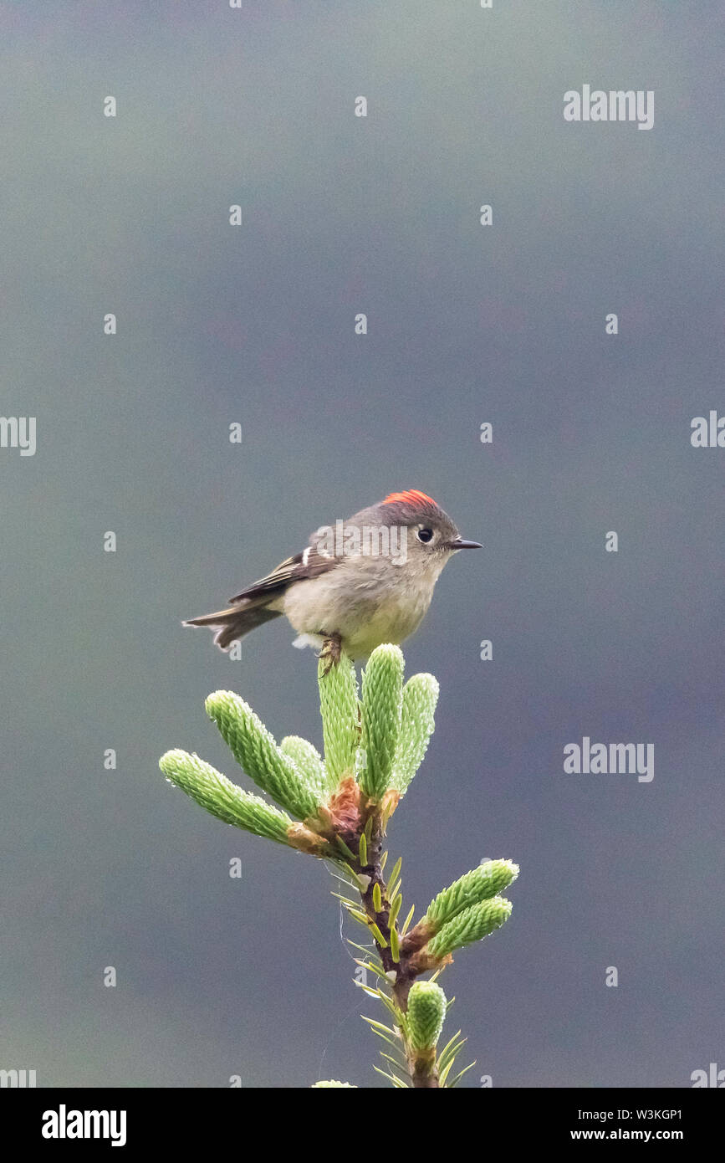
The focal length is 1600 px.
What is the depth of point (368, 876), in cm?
36.7
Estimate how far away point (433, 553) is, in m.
0.533
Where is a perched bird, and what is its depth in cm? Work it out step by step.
Location: (351, 579)
Edges: (216, 642), (458, 533)
Apparent span = sqrt((458 - 216)**2 + (642 - 533)**2) = 265 px
Physical span ~ 8.7 cm
Distance = focal length * physical span / apparent span = 1600 * 8.7 / 265 = 52.5 cm
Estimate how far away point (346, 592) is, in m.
0.509
